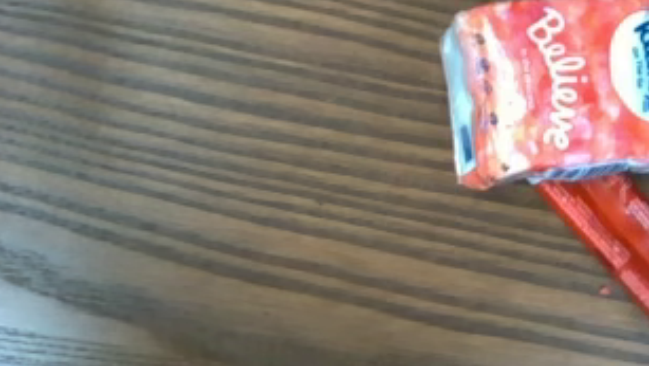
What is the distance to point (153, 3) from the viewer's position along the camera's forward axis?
0.246 m

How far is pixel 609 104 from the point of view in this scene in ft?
0.698

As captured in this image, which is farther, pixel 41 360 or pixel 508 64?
pixel 41 360

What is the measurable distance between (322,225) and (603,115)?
103 millimetres

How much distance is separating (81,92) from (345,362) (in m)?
0.140

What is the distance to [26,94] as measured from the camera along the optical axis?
9.84 inches

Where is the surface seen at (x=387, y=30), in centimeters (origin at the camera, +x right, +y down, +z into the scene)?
(2.2, -5.4, 24.6)

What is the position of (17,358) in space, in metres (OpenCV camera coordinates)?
(-0.118, 0.067, 0.260)

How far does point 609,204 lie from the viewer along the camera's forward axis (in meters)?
0.241

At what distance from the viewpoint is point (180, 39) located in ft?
0.811

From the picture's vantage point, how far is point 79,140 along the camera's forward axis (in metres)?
0.251

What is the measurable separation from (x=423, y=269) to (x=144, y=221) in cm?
10.5

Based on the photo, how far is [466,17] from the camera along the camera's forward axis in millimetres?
218

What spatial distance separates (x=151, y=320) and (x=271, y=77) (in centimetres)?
10.1

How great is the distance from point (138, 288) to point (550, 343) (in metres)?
0.156

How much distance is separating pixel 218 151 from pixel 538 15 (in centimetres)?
11.8

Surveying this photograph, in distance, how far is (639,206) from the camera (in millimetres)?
241

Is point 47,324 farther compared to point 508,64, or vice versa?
point 47,324

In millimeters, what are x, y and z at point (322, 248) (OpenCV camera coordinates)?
(-1, 24, 254)

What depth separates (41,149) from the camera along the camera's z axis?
25.2 centimetres
